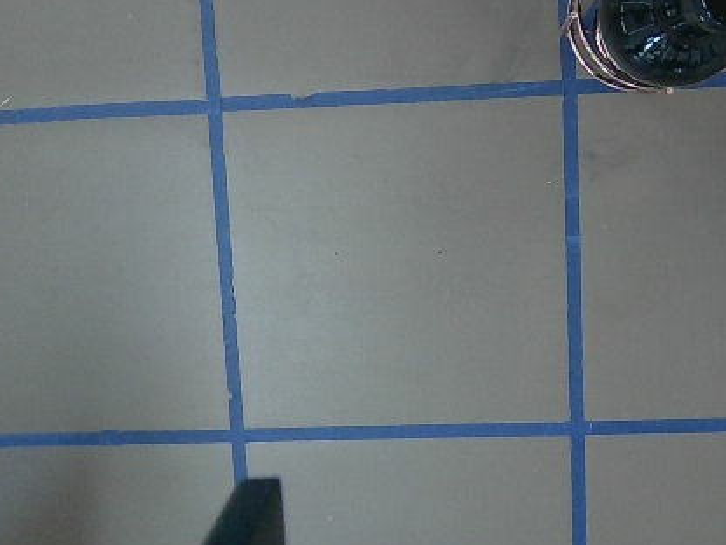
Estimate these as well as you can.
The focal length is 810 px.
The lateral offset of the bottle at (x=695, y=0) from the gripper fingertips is 7.3 cm right.
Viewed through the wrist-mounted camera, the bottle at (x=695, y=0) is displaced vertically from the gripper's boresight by 11.6 cm up.
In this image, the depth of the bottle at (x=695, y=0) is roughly 30.0 cm.
